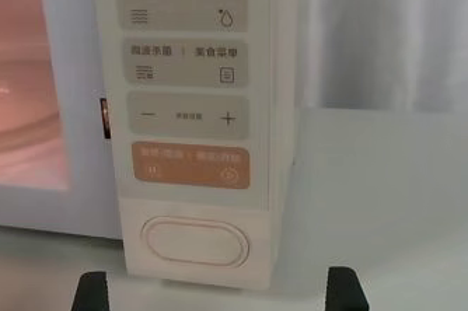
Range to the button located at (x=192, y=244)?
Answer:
~290 millimeters
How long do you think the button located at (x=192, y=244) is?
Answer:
~57 millimeters
